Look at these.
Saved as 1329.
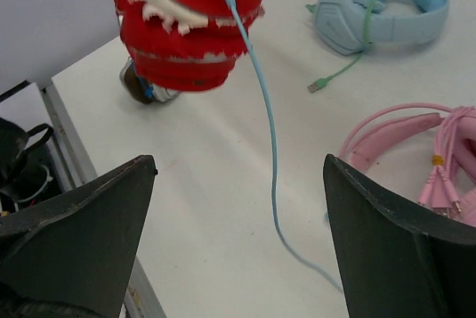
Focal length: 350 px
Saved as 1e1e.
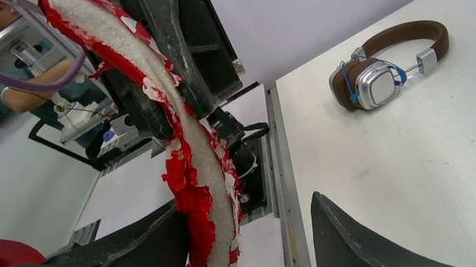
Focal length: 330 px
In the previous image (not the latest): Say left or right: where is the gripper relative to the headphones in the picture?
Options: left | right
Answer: left
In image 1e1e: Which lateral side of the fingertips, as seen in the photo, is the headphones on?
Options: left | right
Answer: right
